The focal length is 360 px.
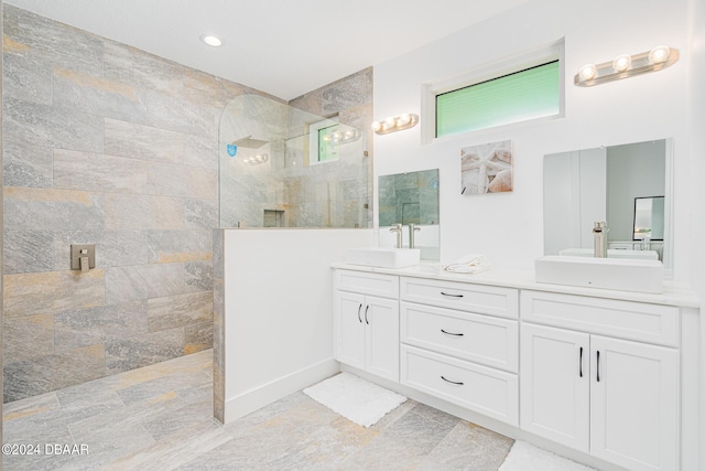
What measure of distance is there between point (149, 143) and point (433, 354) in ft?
8.85

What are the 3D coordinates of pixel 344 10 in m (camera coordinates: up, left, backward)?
(1.53, 0.06, -2.44)

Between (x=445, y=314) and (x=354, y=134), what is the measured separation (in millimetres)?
1840

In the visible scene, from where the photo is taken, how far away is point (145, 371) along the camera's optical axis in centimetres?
281

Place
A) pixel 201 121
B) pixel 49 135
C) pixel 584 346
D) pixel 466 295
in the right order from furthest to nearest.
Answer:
pixel 201 121 > pixel 49 135 > pixel 466 295 > pixel 584 346

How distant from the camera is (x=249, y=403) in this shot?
223 cm

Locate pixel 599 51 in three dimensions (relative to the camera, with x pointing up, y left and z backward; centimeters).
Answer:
(109, -146, -213)

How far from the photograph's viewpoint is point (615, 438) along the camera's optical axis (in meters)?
1.60

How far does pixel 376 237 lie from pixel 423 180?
67 cm

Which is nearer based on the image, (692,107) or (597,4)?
(692,107)

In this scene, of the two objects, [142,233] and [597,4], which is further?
[142,233]

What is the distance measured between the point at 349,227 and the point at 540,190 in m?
1.45

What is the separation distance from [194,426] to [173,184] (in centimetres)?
192

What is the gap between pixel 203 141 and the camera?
3.27 m

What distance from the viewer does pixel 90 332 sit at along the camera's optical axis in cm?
262

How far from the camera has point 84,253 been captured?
2.58 metres

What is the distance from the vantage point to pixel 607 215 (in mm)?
2102

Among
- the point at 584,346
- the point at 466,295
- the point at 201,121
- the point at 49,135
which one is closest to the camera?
the point at 584,346

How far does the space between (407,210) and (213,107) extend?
2034 mm

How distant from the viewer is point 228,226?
7.43 feet

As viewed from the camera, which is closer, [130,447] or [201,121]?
[130,447]

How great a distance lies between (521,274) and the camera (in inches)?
86.5

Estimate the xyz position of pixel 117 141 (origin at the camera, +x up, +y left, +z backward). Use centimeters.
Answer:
(72, 180, -275)
